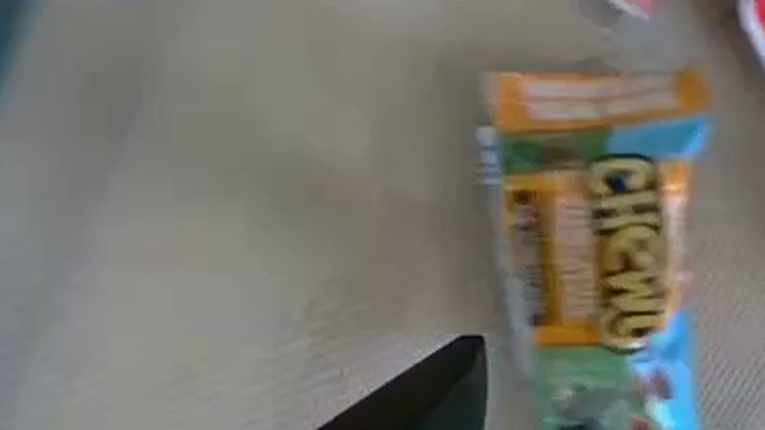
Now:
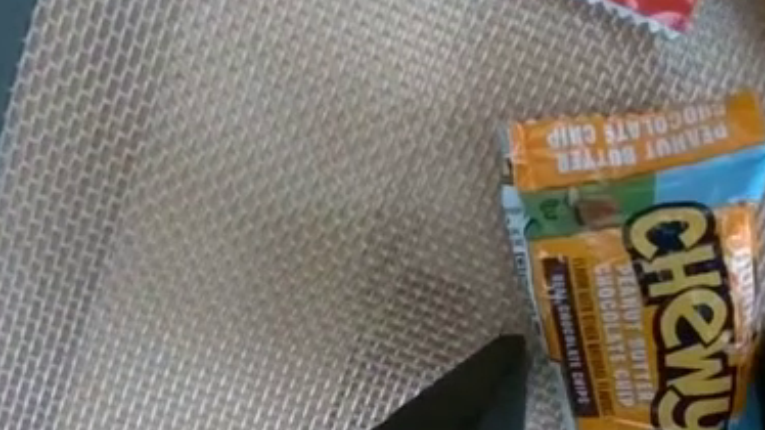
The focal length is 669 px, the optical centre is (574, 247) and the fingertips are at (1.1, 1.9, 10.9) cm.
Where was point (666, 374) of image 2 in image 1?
[607, 293]
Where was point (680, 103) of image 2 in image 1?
[636, 71]
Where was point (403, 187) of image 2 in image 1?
[392, 110]
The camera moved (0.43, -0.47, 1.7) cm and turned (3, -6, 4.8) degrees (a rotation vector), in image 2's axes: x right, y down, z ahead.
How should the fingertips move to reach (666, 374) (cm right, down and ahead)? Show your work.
In image 1: (607, 293)
Lens distortion: small
With the camera's turn undone = (607, 293) rotated by (-3, 6, -4.8) degrees = (683, 323)
Shift in y = 323 − 374 = -51 px
Pixels from centre = 323 − 247 = 76 px
Depth = (focal length × move down − pixels from centre × move ahead) ÷ shift = (669 × (-0.47) − 76 × 1.7) ÷ (-51) = (-314.43 − 129.2) ÷ (-51) = -443.63 ÷ (-51) = 8.7 cm
Right of the camera = (x − centre x) × depth ÷ focal length = (666 − 574) × 8.7 ÷ 669 = 1.2 cm
Down from the camera = (y − centre y) × depth ÷ focal length = (374 − 247) × 8.7 ÷ 669 = 1.7 cm
From the fingertips = (right, down, depth) − fingertips = (1.2, 1.7, 8.7) − (1.1, 1.9, 10.9) = (0.1, -0.2, -2.2) cm
Would closing now pinch that exact spot? yes
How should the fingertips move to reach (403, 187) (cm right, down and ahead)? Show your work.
In image 1: (392, 110)
Lens distortion: small
With the camera's turn undone = (392, 110) rotated by (-3, 6, -4.8) degrees = (458, 161)
Shift in x = 458 − 403 = 55 px
Pixels from centre = 458 − 574 = -116 px
Depth = (focal length × move right − pixels from centre × move ahead) ÷ shift = (669 × 0.43 − (-116) × 1.7) ÷ 55 = (287.67 − (-197.2)) ÷ 55 = 484.87 ÷ 55 = 8.8 cm
Right of the camera = (x − centre x) × depth ÷ focal length = (403 − 574) × 8.8 ÷ 669 = -2.2 cm
Down from the camera = (y − centre y) × depth ÷ focal length = (187 − 247) × 8.8 ÷ 669 = -0.8 cm
From the fingertips = (right, down, depth) − fingertips = (-2.2, -0.8, 8.8) − (1.1, 1.9, 10.9) = (-3.3, -2.7, -2.1) cm
Would closing now pinch that exact spot? no
